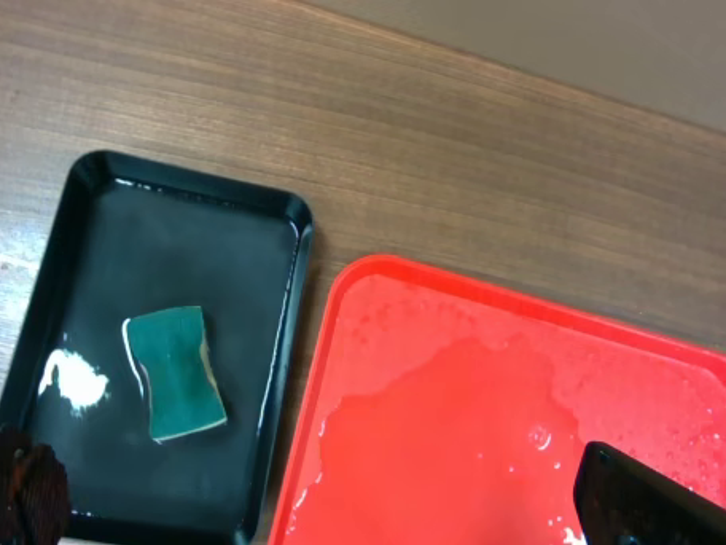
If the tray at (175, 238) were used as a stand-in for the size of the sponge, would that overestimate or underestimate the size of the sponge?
overestimate
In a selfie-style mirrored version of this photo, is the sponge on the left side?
no
